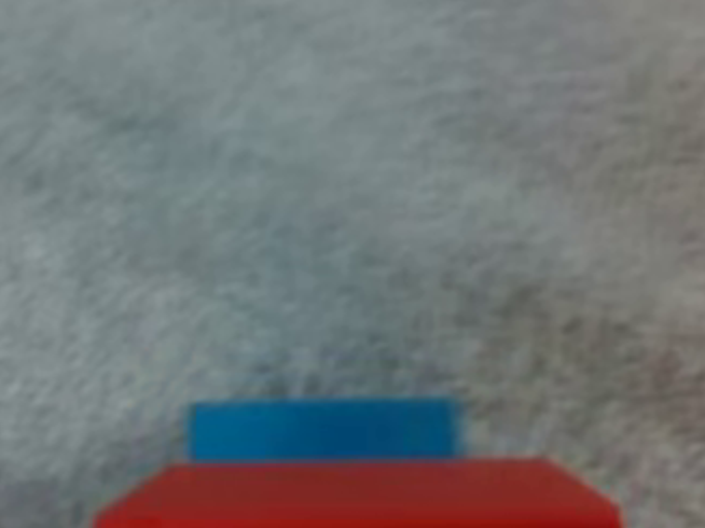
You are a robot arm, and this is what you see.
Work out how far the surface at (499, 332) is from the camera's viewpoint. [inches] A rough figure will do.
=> Roughly 9 in
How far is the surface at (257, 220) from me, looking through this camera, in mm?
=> Roughly 229 mm
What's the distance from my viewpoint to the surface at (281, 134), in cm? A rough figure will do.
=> Roughly 23 cm
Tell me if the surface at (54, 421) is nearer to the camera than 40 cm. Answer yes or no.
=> Yes
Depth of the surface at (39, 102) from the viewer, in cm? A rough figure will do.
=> Roughly 23 cm
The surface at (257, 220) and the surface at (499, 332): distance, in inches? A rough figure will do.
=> Roughly 2 in
